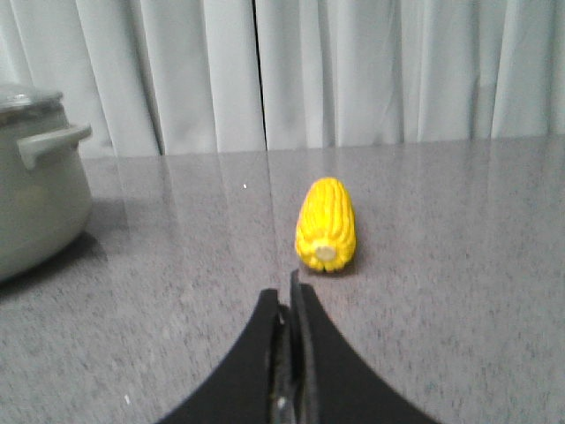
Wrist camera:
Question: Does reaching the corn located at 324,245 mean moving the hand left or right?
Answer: right

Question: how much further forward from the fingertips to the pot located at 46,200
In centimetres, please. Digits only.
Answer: 26.2

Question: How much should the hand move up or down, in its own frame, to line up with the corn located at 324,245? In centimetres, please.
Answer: 8.3 down

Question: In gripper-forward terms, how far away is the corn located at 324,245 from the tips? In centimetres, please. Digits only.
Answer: 21.4

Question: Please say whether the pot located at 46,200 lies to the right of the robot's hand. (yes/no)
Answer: No.

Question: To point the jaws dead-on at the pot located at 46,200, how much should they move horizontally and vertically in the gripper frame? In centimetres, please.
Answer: 21.0 left, 6.4 down

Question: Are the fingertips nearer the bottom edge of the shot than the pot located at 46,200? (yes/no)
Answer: Yes.

